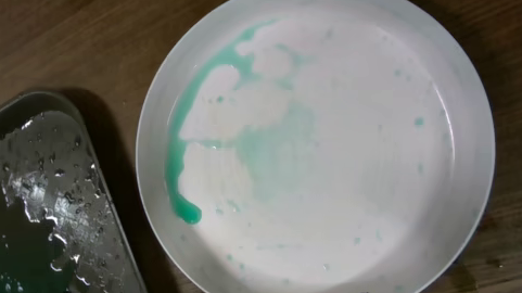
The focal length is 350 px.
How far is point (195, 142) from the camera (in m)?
0.229
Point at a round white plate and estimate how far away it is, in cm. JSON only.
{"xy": [339, 172], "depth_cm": 20.8}
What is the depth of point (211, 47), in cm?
21.1
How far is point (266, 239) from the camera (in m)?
0.222
